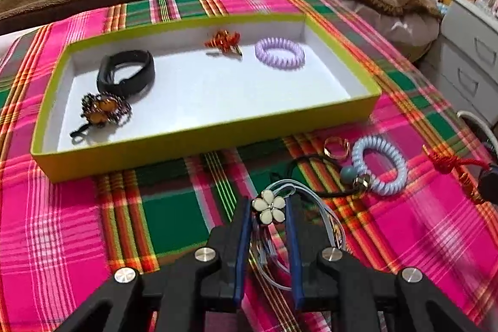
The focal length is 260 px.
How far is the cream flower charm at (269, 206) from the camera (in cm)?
12.2
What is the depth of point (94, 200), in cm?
14.7
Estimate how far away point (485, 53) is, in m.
0.63
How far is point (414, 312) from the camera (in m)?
0.05
